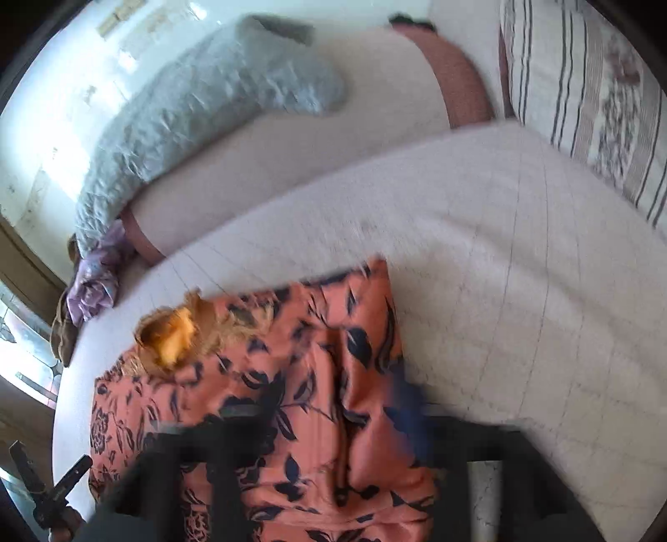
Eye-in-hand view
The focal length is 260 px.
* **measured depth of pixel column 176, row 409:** 0.173 m
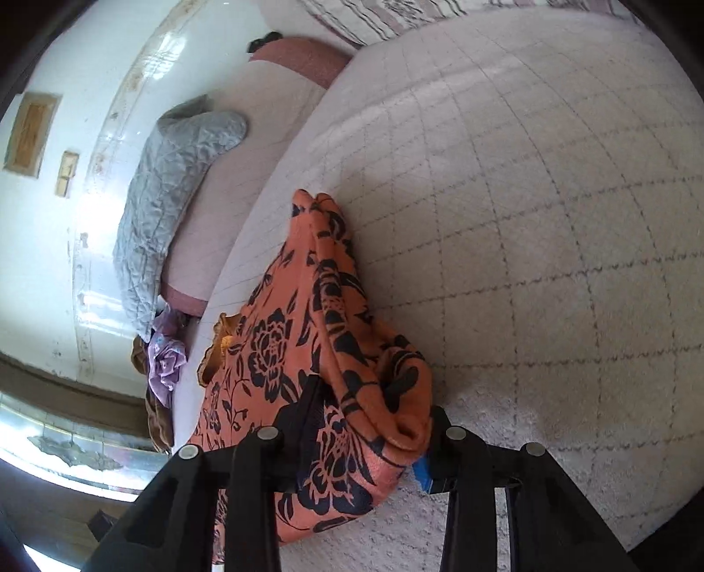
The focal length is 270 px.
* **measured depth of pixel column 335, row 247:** 0.176 m
